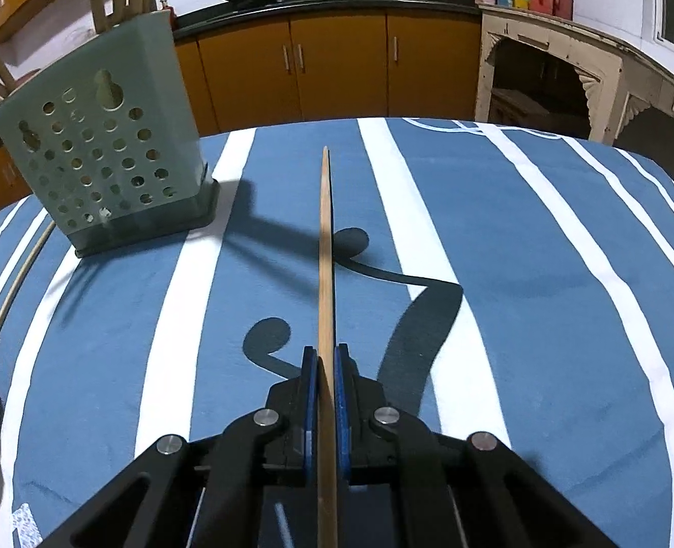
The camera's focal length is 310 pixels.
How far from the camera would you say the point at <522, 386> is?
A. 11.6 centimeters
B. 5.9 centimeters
A.
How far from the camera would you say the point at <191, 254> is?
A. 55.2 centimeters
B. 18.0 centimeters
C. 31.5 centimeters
B.
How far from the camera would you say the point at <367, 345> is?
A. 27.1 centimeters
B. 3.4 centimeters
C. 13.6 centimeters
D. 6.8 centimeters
C.
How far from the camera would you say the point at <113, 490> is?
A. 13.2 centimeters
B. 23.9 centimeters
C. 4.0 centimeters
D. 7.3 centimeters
C.
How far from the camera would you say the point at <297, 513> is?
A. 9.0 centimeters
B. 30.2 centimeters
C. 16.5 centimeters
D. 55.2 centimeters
A.
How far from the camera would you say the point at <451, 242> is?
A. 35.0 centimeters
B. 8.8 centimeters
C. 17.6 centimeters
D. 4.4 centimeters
C.
